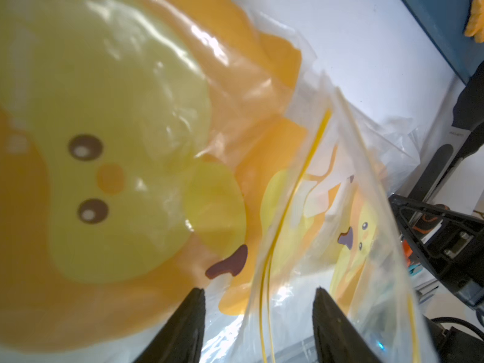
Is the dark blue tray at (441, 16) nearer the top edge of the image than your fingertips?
Yes.

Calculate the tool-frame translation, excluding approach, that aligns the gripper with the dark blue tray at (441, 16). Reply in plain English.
Correction is 5.7 inches right and 4.9 inches up.

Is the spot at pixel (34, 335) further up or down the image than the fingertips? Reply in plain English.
In the image, the spot at pixel (34, 335) appears further down.

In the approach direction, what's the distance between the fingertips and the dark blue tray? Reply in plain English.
5.5 inches.

